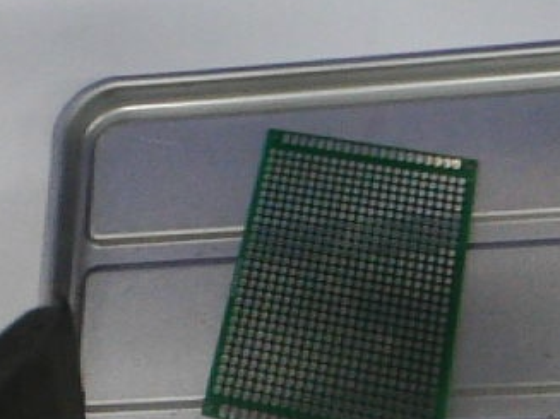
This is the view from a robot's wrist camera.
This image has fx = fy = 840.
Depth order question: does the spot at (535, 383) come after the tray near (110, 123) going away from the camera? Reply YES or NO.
NO
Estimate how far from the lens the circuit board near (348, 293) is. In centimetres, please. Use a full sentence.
Seen from the camera, the circuit board near (348, 293) lies at a depth of 23 centimeters.
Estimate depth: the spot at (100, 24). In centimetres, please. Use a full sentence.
The depth of the spot at (100, 24) is 27 centimeters.
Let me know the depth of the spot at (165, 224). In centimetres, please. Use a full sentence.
The estimated depth of the spot at (165, 224) from the camera is 24 centimeters.
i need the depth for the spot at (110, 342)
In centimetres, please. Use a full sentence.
In this image, the depth of the spot at (110, 342) is roughly 23 centimeters.
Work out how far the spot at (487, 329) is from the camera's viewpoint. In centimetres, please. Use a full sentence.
Looking through the camera, the spot at (487, 329) is about 22 centimeters away.
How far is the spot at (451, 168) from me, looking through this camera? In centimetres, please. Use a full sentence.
The camera is separated from the spot at (451, 168) by 23 centimeters.
